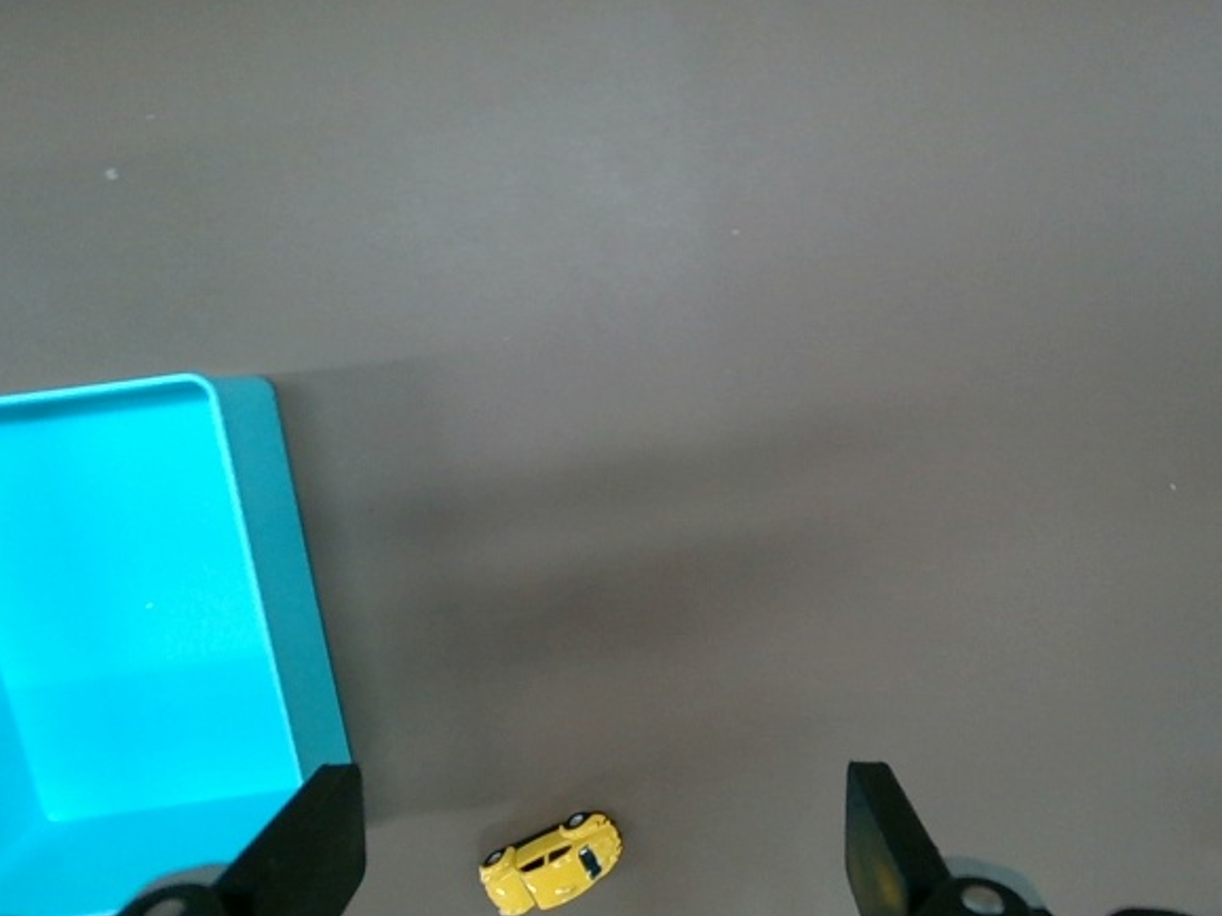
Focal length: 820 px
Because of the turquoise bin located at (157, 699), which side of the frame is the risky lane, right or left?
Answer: left
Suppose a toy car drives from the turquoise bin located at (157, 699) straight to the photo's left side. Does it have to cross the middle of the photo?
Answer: no
